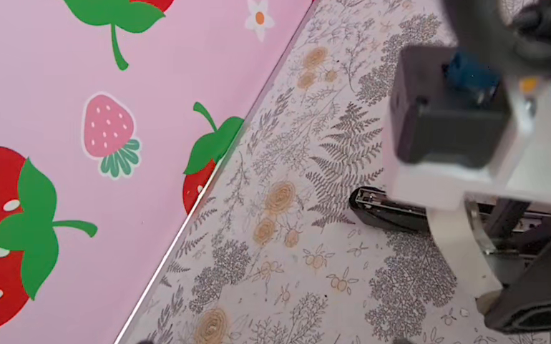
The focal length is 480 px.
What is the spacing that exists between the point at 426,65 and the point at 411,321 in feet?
0.953

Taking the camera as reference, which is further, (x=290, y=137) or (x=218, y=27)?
(x=218, y=27)

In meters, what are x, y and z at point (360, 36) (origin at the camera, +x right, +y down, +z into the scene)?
(0.116, -0.175, 0.641)

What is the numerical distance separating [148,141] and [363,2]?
1.172 ft

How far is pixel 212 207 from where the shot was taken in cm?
61.7

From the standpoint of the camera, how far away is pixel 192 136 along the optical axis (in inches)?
25.64

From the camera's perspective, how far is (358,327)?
0.431 metres

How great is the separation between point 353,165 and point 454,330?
0.627ft

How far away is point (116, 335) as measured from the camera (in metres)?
0.606

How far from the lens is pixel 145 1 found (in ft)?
1.882

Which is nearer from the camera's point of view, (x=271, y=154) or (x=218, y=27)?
(x=271, y=154)

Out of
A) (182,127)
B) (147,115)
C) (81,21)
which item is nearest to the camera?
(81,21)

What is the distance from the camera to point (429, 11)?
23.35 inches

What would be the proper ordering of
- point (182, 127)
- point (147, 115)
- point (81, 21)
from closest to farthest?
point (81, 21) < point (147, 115) < point (182, 127)

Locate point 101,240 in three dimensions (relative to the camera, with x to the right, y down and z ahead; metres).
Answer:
(-0.201, 0.070, 0.578)

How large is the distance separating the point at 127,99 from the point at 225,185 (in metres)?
0.158

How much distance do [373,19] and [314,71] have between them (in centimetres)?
10.7

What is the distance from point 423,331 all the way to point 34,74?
43.7 centimetres

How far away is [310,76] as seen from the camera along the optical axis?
0.653 m

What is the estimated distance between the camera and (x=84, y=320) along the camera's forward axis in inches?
22.69

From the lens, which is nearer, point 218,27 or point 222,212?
point 222,212

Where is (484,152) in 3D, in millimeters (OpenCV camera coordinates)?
(66, -6, 153)

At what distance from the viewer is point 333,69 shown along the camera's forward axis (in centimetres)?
63.7
